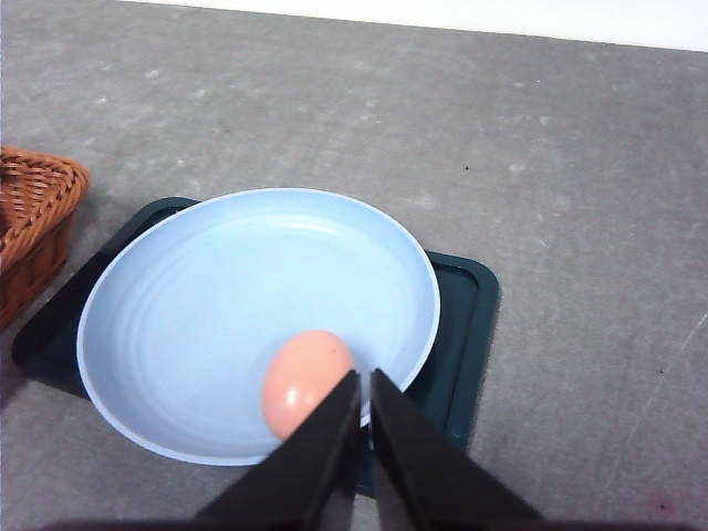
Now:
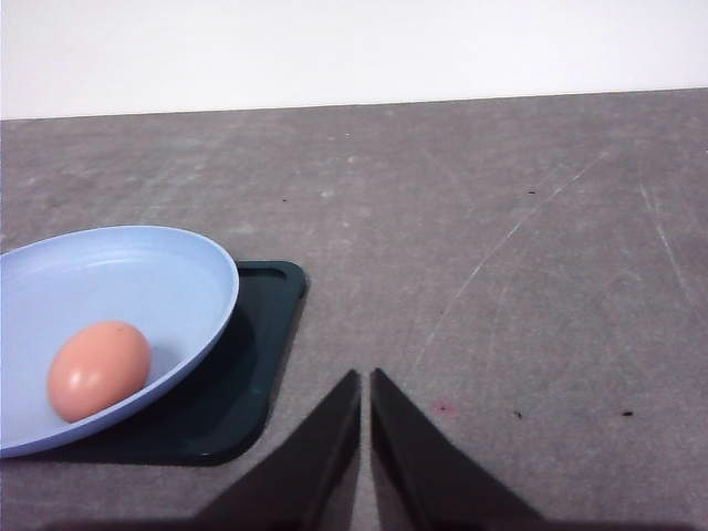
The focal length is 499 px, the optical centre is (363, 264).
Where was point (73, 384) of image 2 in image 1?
[289, 404]
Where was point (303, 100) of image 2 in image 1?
[486, 23]
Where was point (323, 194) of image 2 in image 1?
[512, 167]
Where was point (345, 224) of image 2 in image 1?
[540, 216]
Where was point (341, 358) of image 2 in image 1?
[541, 407]
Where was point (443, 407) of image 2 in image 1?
[662, 505]
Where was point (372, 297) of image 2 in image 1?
[575, 329]
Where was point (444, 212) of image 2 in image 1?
[662, 223]
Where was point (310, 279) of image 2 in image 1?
[501, 288]
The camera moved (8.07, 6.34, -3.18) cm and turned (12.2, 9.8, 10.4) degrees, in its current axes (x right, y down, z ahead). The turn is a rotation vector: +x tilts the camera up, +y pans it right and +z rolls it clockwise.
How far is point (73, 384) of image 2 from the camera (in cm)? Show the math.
In image 1: (289, 404)
Lens distortion: small
Corrected for the turn = (289, 404) rotated by (-12.2, -9.8, -10.4) degrees = (228, 557)
Parallax in y = 557 - 384 = 173 px
Pixels from centre = 557 - 264 = 293 px
Depth = (focal length · move down - pixels from centre · move ahead) / parallax = (499 · 6.34 - 293 · (-3.18)) / 173 = (3163.66 - (-931.74)) / 173 = 4095.4 / 173 = 23.7 cm
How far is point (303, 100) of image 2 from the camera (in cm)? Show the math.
In image 1: (486, 23)
Lens distortion: small
Corrected for the turn = (486, 23) rotated by (-12.2, -9.8, -10.4) degrees = (361, 138)
Parallax in x = 361 - 303 = 58 px
Pixels from centre = 361 - 363 = -2 px
Depth = (focal length · move right - pixels from centre · move ahead) / parallax = (499 · 8.07 - (-2) · (-3.18)) / 58 = (4026.93 - 6.36) / 58 = 4020.57 / 58 = 69.3 cm
